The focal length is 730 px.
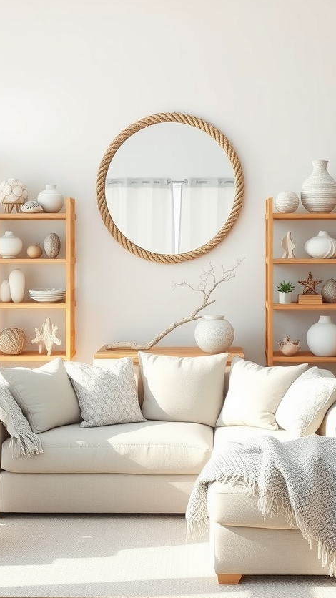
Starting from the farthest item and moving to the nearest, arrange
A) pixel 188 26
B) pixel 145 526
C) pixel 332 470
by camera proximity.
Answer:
pixel 188 26 → pixel 145 526 → pixel 332 470

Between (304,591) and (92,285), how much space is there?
8.70ft

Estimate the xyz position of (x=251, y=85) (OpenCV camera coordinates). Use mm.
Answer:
(552, -1414, 4832)

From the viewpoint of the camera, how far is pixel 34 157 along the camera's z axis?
492 centimetres

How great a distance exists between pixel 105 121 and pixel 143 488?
249 centimetres

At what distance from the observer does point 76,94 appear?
4.88 m

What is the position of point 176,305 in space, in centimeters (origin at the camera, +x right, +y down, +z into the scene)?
(6, 4, 493)

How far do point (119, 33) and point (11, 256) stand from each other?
1647 millimetres

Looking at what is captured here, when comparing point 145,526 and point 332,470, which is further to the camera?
point 145,526

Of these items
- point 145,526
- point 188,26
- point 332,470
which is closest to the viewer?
point 332,470

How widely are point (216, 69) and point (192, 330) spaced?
1.75 meters

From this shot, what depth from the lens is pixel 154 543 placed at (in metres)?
3.33

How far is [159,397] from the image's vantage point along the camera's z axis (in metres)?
4.10

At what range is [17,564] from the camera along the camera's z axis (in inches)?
121

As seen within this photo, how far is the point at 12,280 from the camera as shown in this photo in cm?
479

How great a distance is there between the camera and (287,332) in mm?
4918

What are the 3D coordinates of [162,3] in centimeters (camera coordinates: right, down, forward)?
(-4, -195, 482)

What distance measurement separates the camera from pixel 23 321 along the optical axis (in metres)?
5.00

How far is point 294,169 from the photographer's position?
4.85 meters

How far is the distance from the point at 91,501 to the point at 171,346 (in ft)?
4.87

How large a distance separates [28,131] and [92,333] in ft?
4.70

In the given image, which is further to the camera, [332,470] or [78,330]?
[78,330]

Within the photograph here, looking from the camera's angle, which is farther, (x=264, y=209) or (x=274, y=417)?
(x=264, y=209)
